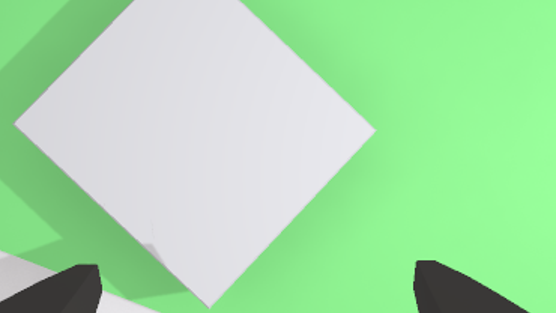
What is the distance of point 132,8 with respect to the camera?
0.787 ft

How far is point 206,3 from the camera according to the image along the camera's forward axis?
0.24 meters

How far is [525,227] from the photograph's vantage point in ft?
0.93

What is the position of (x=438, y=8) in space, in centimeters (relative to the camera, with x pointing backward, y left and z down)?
(-28.5, -8.1, -7.5)

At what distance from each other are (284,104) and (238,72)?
0.02 metres

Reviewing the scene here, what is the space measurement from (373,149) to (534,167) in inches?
3.24

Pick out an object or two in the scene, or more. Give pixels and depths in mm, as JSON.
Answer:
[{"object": "box", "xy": [194, 128], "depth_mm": 239}]

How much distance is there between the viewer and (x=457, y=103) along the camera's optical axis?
0.934ft

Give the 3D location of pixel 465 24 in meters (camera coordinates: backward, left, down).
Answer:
(-0.285, -0.095, -0.067)

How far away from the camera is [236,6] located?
0.24 m

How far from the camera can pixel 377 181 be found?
0.28 metres

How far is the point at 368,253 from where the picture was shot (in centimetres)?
28.4

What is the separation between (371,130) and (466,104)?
7.3 centimetres

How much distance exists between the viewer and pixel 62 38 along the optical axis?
28.4cm
